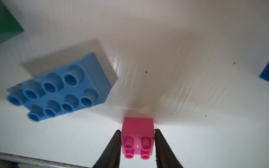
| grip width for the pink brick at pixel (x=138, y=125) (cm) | 3.0 |
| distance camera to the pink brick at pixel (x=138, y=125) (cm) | 9.1 |
